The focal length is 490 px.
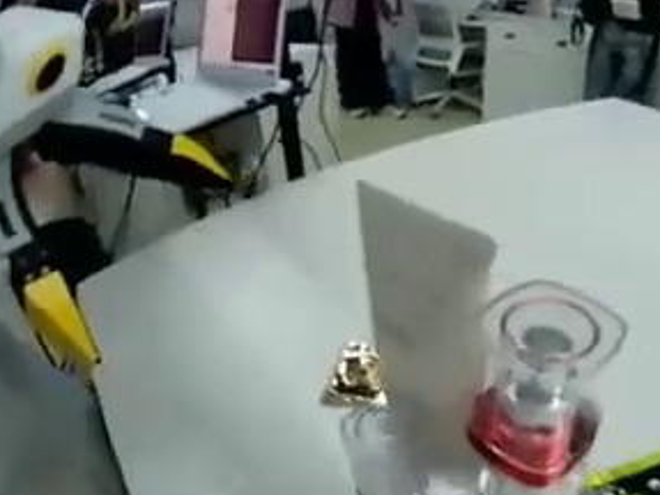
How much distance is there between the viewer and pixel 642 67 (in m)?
1.814

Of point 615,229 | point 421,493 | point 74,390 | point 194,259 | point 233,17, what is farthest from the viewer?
point 233,17

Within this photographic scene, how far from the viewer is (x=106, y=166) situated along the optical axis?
0.959 ft

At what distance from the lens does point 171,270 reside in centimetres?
53.3

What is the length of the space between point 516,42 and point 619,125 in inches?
82.69

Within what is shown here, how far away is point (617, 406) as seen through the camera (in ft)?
0.869

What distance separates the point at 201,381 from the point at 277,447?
102 millimetres

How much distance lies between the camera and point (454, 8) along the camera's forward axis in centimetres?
292.0

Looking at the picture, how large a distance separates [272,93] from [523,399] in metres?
0.591

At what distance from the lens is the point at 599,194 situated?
538 mm

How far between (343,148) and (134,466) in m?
2.689

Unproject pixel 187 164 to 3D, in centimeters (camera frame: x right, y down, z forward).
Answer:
(-9.6, -5.6, 30.7)

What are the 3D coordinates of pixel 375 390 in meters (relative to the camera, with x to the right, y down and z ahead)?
(0.030, 0.098, 0.323)

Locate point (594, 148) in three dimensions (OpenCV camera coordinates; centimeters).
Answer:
(40.7, -17.6, 68.3)

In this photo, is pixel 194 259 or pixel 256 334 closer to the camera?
pixel 256 334

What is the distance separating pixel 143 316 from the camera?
0.463 meters

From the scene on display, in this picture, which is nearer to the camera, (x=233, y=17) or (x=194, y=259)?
(x=194, y=259)

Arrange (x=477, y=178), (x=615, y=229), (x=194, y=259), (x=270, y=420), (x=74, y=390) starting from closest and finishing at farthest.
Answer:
(x=270, y=420) < (x=74, y=390) < (x=615, y=229) < (x=194, y=259) < (x=477, y=178)

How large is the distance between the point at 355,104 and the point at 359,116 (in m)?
0.109

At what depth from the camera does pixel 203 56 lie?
0.852 meters

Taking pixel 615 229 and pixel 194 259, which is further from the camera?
pixel 194 259

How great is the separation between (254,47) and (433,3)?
9.285ft

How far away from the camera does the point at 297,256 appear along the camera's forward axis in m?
0.501
